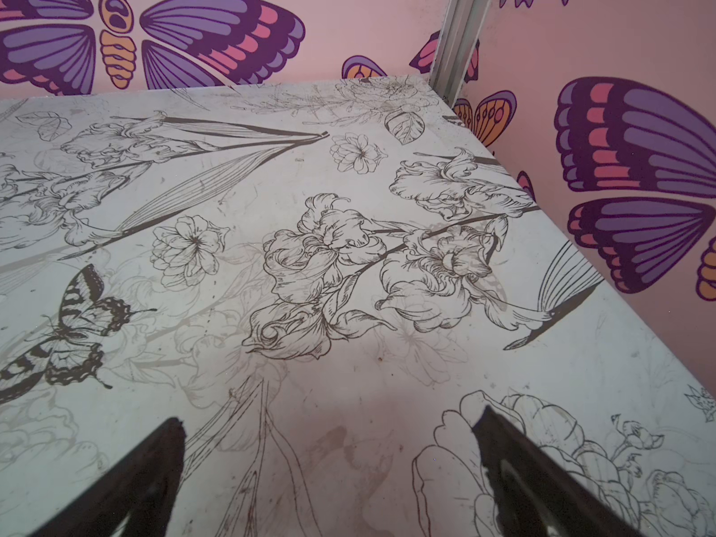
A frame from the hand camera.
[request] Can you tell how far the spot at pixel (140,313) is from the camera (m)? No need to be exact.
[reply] approximately 0.18 m
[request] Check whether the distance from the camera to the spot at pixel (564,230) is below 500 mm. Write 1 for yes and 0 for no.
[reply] 1
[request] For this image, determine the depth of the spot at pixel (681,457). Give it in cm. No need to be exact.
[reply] approximately 17 cm
